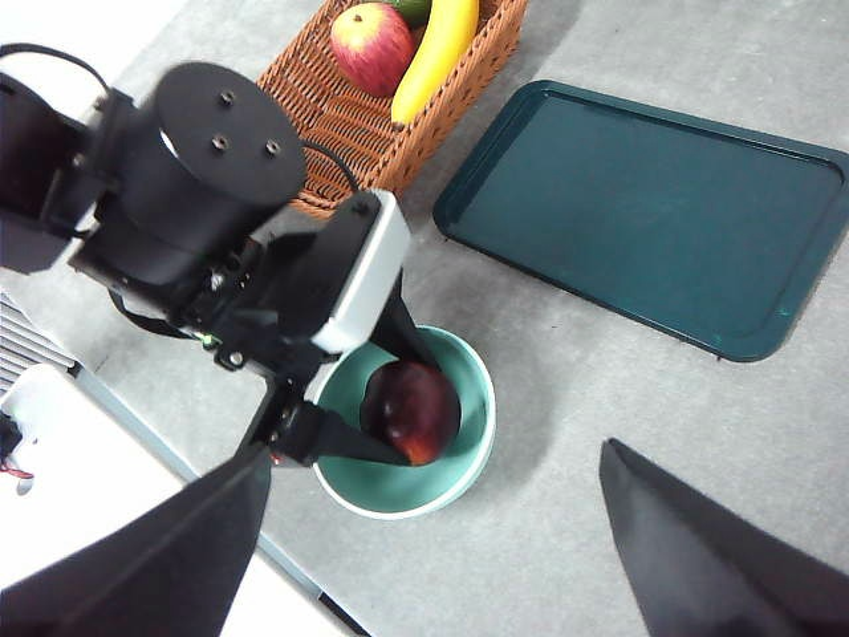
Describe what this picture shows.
A black robot arm reaches into a light green bowl to grip a dark red fruit on a grey surface, with a dark green tray and a wicker basket of fruit nearby.
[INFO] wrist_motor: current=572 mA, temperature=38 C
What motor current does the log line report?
The log line reports a motor current of 572 mA.
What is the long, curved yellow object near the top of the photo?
It is a banana, which may be a toy one.
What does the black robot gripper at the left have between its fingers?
It has a dark red, round fruit between its fingers.
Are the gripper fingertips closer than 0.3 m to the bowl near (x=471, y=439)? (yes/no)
Yes
